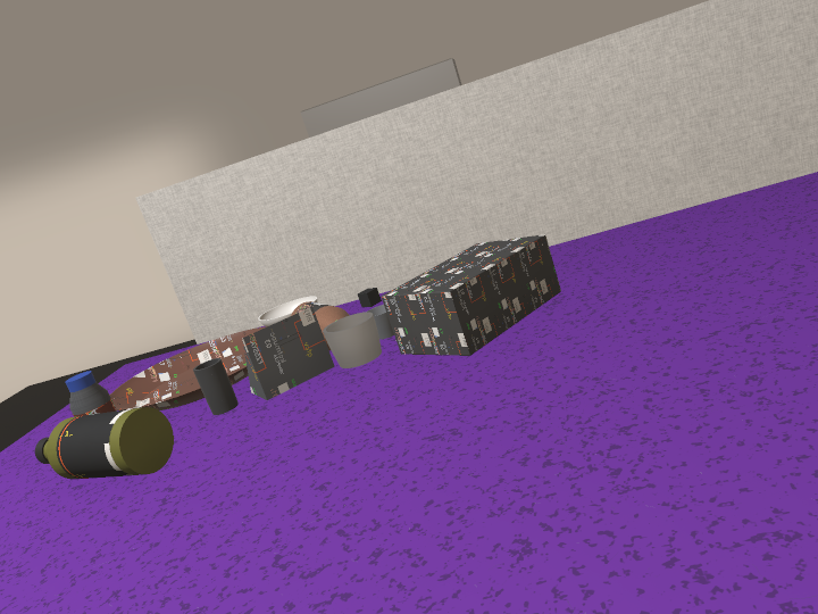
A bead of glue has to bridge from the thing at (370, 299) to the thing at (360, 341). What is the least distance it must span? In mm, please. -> 219 mm.
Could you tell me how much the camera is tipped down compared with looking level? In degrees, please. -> 14°.
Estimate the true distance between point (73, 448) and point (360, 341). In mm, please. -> 325 mm.
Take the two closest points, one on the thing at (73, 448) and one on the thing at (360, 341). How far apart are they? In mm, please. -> 202 mm.
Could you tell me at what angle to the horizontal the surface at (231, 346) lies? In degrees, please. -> 29°.
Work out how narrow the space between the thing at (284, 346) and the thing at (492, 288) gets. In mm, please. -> 92 mm.
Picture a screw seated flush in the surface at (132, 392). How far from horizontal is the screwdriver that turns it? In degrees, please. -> 60°.
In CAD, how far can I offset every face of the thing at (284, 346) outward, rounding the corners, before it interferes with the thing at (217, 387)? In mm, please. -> 22 mm.
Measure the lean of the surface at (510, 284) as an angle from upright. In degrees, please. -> 0°.
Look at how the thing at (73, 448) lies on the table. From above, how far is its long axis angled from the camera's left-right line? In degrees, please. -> 26°.
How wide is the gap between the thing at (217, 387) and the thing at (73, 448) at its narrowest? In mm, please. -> 84 mm.
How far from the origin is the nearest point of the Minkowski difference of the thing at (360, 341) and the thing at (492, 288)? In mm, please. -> 30 mm.
